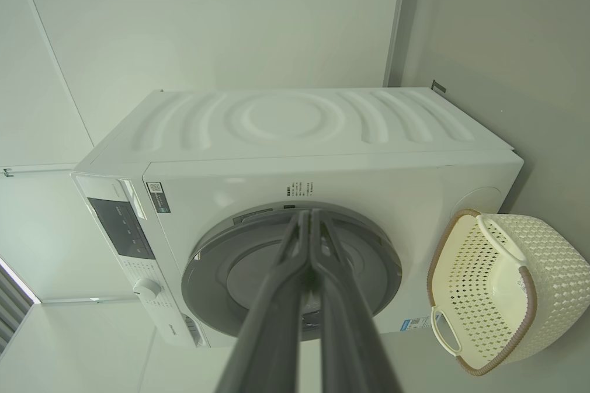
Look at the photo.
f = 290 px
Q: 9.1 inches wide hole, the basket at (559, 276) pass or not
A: no
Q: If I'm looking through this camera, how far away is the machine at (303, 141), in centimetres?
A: Roughly 54.5 centimetres.
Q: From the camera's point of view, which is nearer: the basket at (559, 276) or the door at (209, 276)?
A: The basket, it seems.
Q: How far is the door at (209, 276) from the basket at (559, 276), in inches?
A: I get 23.1 inches.
